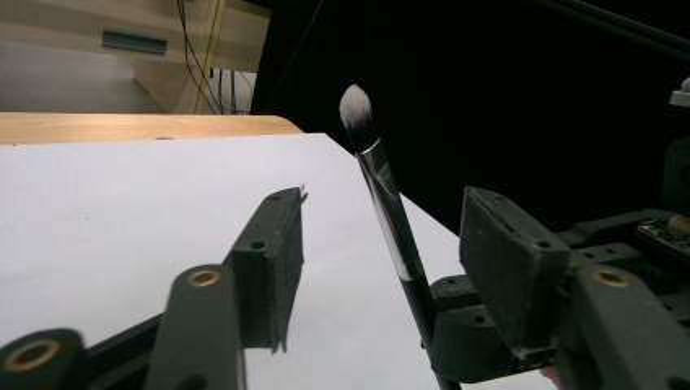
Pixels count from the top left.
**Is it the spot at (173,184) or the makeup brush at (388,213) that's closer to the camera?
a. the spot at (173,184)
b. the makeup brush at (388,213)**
b.

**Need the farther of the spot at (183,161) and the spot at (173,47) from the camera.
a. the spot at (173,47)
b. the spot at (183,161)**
a.

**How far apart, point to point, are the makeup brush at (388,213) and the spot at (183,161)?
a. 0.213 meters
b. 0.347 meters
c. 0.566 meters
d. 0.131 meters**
b.

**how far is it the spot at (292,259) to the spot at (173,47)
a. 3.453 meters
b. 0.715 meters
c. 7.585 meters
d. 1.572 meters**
d.

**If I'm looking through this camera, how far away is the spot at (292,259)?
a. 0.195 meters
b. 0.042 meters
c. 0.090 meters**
c.

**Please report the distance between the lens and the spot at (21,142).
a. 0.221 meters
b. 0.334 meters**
b.

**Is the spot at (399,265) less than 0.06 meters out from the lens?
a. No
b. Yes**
a.

